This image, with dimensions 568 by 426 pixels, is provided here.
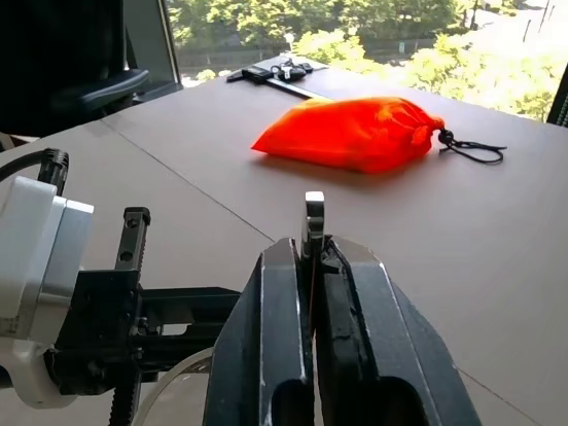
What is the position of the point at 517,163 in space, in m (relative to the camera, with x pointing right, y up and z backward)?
(0.252, 0.054, -0.460)

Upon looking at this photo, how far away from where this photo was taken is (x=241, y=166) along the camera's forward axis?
18.74 inches

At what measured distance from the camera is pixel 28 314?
12.2 cm

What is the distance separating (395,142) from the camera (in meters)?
0.45

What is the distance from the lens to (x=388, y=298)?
69 millimetres

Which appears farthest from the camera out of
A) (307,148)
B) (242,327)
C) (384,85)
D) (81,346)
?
(384,85)

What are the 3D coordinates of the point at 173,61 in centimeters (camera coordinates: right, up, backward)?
(-28.8, 39.4, -108.0)

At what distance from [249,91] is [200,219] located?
1.157 ft

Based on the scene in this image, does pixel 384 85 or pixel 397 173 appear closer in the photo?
pixel 397 173

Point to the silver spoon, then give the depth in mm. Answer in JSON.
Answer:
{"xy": [314, 212], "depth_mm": 83}

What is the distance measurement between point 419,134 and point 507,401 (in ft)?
0.98

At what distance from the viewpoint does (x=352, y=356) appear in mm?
61

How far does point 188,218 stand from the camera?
403 mm

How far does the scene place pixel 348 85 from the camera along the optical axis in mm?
690

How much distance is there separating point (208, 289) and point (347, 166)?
0.32m

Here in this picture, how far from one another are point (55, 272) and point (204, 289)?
0.06m

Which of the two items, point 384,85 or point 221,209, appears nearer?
point 221,209

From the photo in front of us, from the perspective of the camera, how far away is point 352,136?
0.46 meters
